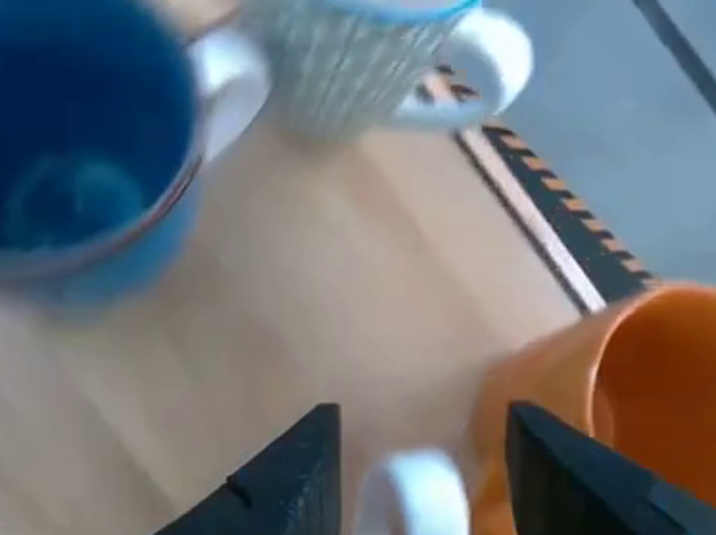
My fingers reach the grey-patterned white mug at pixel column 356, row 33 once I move two centimetres left, seven centimetres up and eleven centimetres forward.
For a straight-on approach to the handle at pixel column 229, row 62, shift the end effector five centimetres left and six centimetres up.
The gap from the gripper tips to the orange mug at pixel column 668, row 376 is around sixteen centimetres.
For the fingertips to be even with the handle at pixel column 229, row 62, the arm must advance eleven centimetres.
